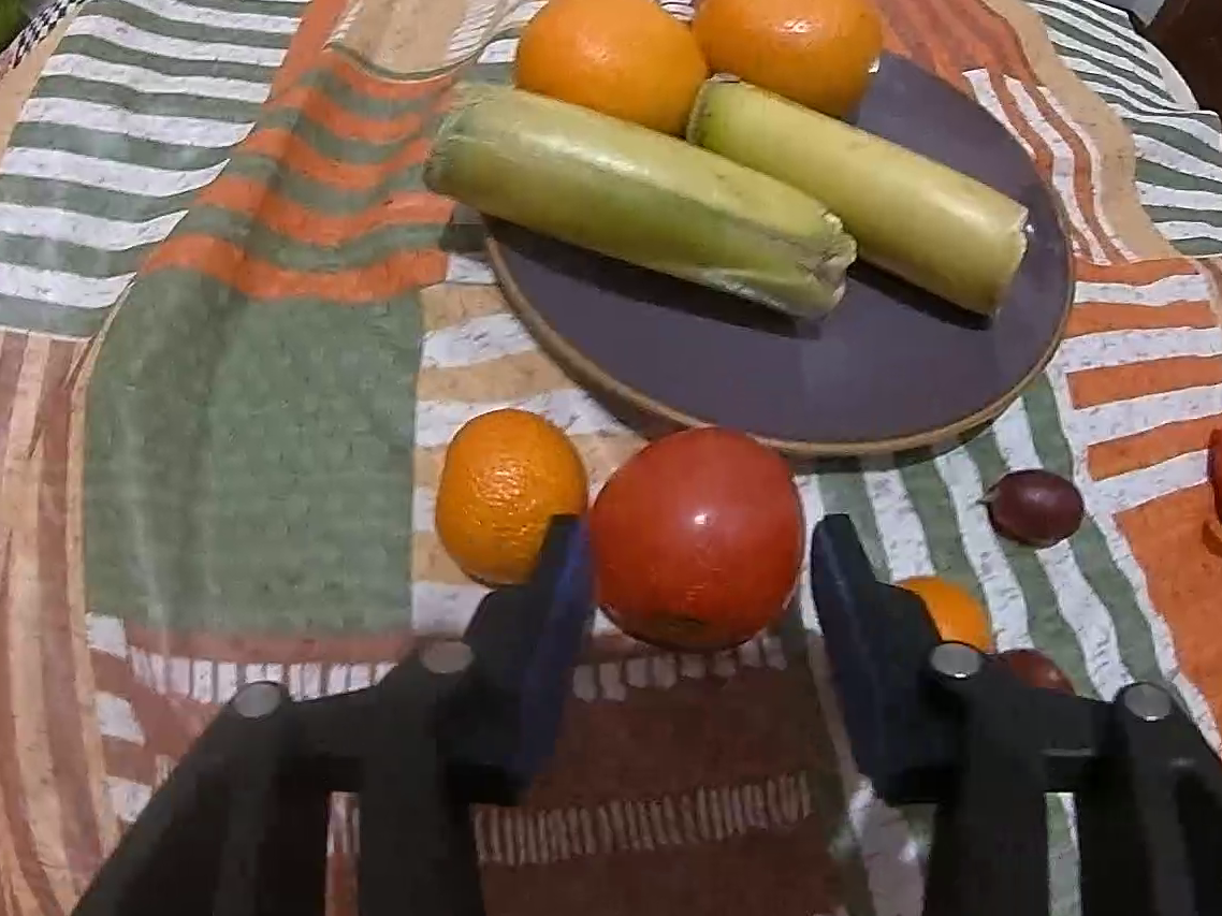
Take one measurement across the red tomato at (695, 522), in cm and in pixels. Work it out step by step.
Real size ≈ 4.4 cm
Edge pixels: (683, 431), (713, 648)
Size in pixels = √((713 - 683)² + (648 - 431)²) = 219 px
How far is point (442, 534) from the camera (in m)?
0.129
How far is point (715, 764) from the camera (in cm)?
12.4
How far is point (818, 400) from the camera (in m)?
0.167
